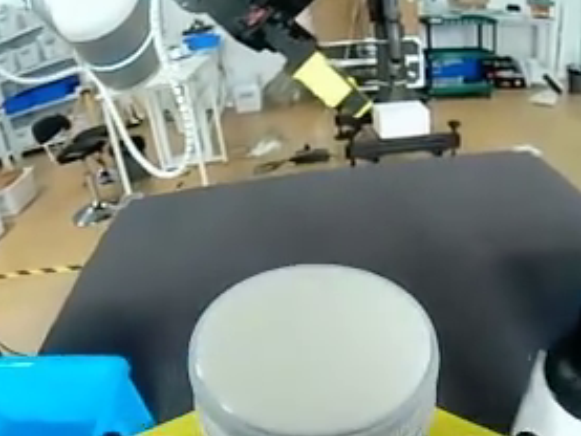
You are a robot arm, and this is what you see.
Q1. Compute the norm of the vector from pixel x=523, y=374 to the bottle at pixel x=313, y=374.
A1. ~31.0 cm

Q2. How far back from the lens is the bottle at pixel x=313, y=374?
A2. ~6.8 cm

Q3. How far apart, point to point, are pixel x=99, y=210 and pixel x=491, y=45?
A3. ~378.3 cm

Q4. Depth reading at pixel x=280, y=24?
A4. ~33.8 cm

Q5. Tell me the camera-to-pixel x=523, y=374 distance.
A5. ~30.1 cm

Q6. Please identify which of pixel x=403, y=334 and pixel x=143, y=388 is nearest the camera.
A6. pixel x=403, y=334

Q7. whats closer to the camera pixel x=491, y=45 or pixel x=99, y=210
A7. pixel x=99, y=210

